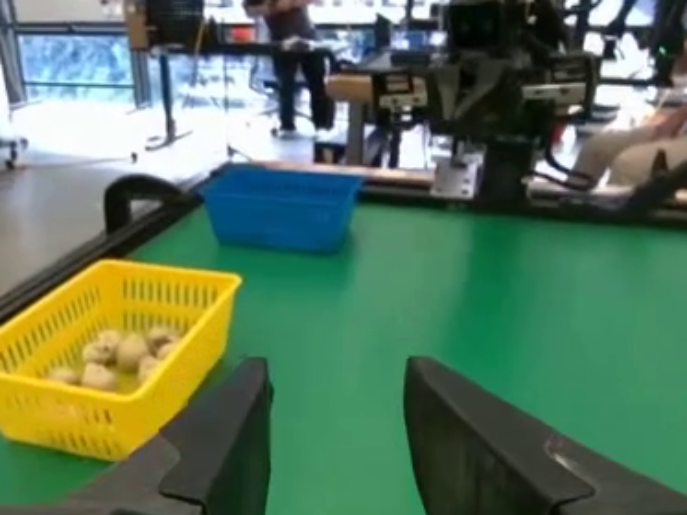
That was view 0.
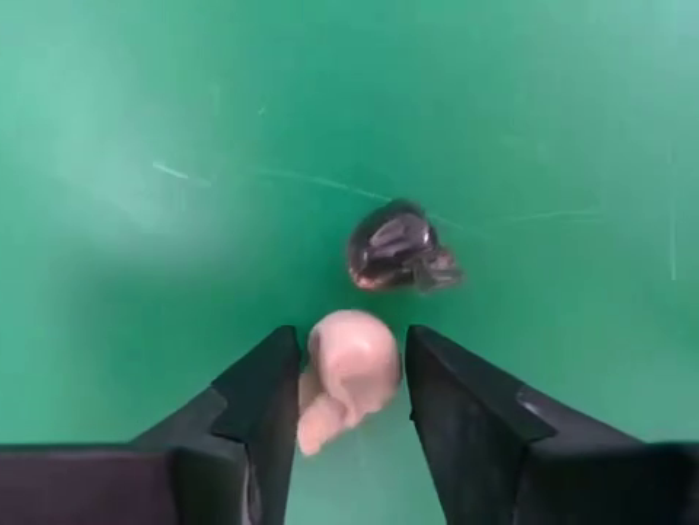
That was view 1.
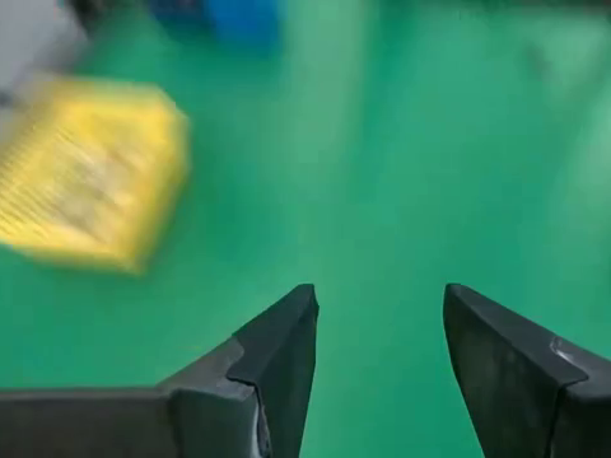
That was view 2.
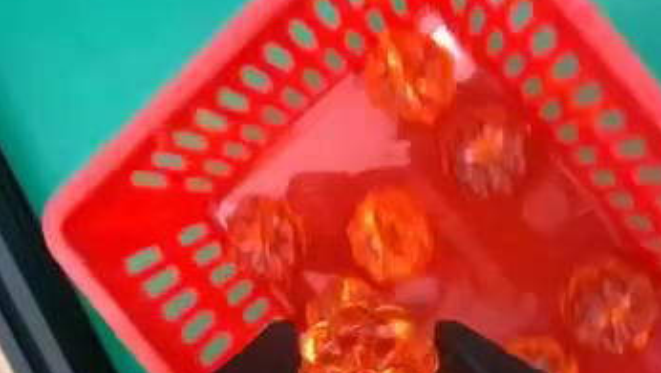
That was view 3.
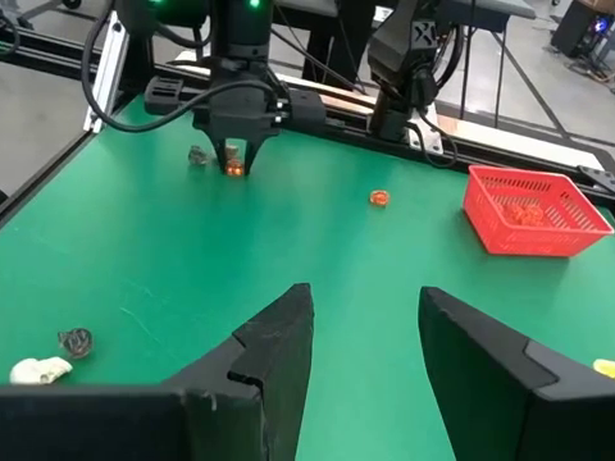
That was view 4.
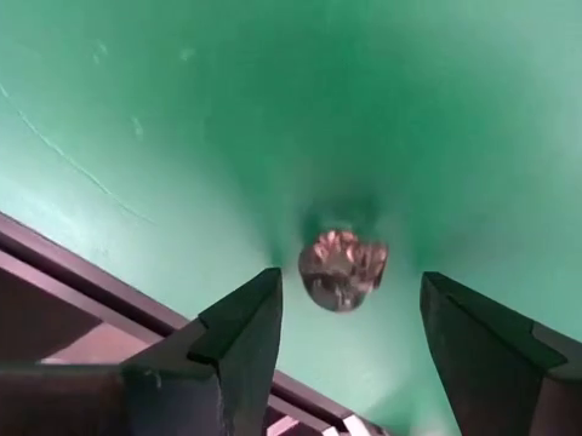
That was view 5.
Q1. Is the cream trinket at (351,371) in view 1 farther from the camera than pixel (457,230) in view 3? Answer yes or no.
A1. no

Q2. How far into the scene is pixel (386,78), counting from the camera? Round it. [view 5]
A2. approx. 9 cm

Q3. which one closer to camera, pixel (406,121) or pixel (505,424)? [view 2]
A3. pixel (505,424)

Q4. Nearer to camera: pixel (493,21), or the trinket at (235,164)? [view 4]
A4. the trinket at (235,164)

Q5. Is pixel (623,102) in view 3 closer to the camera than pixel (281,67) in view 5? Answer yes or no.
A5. no

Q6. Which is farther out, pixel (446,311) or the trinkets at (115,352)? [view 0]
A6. pixel (446,311)

